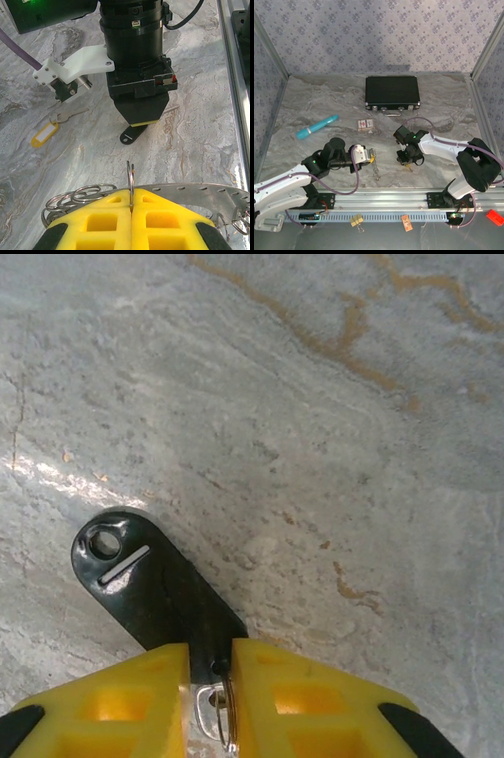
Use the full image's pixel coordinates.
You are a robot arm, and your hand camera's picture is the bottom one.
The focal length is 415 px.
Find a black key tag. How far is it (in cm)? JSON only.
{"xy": [143, 579], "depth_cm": 9.0}
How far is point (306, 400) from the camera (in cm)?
7.5
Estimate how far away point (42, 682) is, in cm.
10.9
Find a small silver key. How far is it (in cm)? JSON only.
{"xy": [210, 711], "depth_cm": 10.5}
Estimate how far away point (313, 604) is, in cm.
9.0
